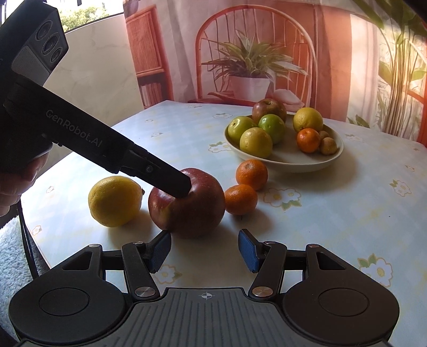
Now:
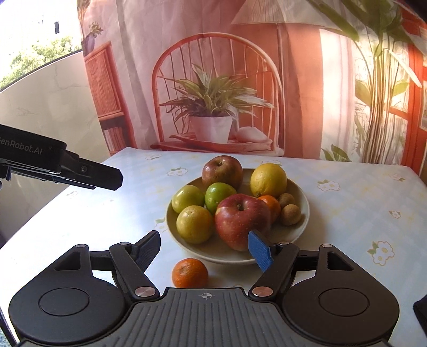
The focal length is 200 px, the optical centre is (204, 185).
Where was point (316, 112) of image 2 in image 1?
[344, 84]
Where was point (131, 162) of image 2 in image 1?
[174, 109]
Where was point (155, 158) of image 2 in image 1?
[198, 106]
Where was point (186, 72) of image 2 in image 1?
[229, 36]
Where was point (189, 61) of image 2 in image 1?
[233, 27]
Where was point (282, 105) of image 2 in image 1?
[315, 73]
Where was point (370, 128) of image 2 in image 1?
[390, 105]
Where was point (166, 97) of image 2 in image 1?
[208, 57]
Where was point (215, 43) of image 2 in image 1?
[258, 14]
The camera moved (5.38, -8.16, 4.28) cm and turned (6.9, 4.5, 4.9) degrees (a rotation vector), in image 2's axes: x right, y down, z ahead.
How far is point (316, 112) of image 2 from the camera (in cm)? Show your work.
Same point in image 1: (344, 84)
Lens distortion: too large to triangulate
Depth ≈ 43.8 cm
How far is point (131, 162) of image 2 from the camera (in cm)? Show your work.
Same point in image 1: (174, 109)
Lens distortion: too large to triangulate
Depth ≈ 51.7 cm
